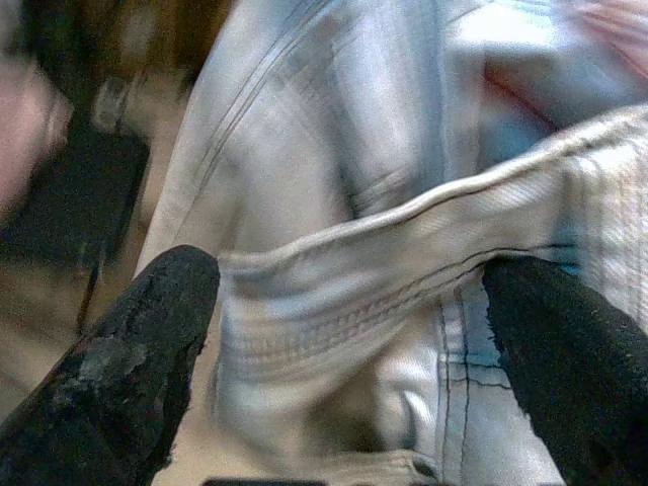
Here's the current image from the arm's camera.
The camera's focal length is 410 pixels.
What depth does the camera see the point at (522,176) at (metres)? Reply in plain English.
The point at (522,176) is at a depth of 0.09 metres.
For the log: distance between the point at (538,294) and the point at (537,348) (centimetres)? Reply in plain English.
The vector from the point at (538,294) to the point at (537,348) has a length of 1 centimetre.
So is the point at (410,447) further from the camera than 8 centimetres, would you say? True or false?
true
